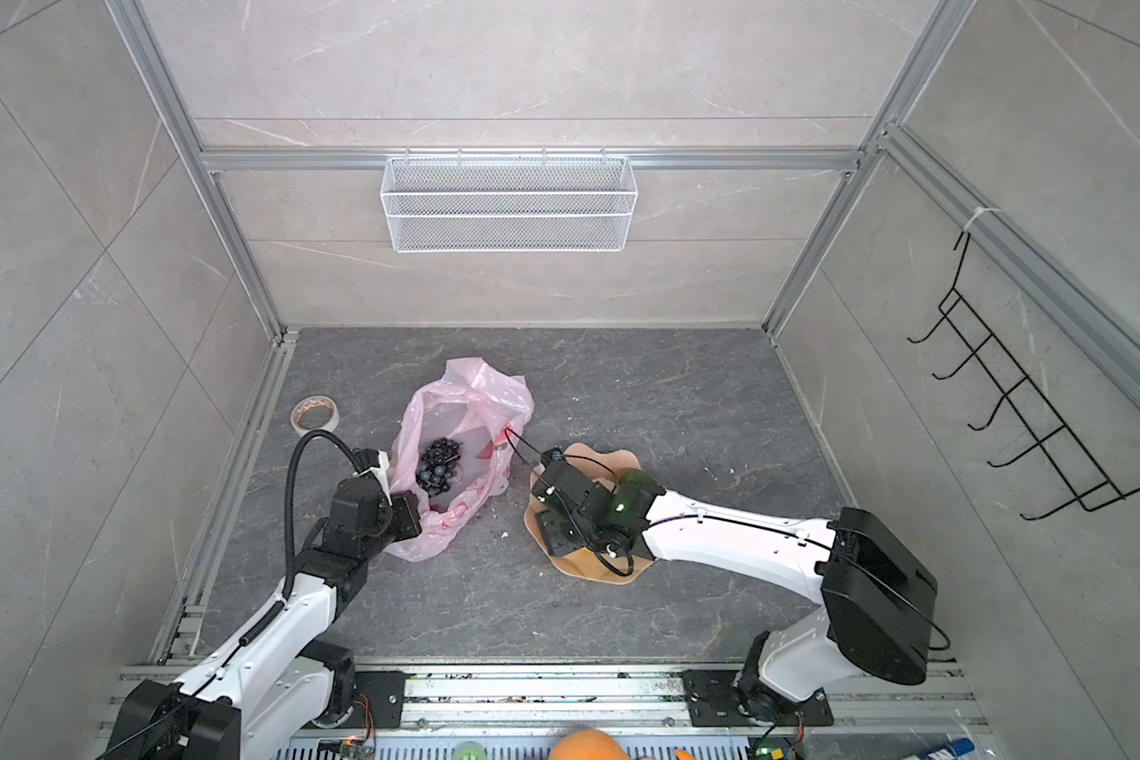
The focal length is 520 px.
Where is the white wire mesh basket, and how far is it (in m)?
(431, 210), 0.956 m
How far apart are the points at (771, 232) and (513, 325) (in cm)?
58.3
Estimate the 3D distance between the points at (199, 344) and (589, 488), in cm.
76.8
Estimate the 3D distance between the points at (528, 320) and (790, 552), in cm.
85.3
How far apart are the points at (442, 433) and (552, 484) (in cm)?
43.5
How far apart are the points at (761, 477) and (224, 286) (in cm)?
112.6
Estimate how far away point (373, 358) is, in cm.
117.5
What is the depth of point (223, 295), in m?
1.052
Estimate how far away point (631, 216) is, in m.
0.896
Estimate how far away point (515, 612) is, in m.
0.833
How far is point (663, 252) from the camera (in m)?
1.109
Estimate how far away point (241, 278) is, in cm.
111.3
